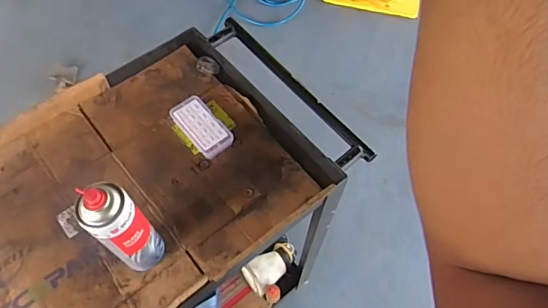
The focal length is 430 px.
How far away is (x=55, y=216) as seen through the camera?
0.738 meters

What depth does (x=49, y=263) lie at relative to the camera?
693 mm

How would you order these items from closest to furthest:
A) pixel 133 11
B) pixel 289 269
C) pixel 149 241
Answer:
pixel 149 241 < pixel 289 269 < pixel 133 11

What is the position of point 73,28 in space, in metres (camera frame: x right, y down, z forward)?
(-0.964, -0.606, 2.081)

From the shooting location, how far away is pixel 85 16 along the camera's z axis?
6.857ft

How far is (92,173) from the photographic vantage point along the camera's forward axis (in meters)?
0.772

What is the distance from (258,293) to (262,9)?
1465 millimetres

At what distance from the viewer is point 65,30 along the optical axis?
2.088 m

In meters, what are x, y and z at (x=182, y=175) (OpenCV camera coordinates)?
(-0.165, 0.039, 0.774)

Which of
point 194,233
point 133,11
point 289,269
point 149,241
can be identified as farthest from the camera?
point 133,11

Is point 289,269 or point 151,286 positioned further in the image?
point 289,269

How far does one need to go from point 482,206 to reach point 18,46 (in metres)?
2.401

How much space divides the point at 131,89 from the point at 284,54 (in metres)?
1.037

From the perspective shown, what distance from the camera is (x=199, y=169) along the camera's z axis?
2.558 feet

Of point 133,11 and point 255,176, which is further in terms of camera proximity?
point 133,11

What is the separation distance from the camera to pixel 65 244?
71.0cm

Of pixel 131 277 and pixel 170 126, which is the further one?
pixel 170 126

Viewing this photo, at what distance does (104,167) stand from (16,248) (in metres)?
0.189

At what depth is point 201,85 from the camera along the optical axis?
0.873 metres

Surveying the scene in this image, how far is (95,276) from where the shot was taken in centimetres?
68.4

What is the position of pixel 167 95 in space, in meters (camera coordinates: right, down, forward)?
(-0.213, -0.117, 0.863)

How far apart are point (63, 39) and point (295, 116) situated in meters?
1.710

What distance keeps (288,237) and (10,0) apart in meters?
1.811
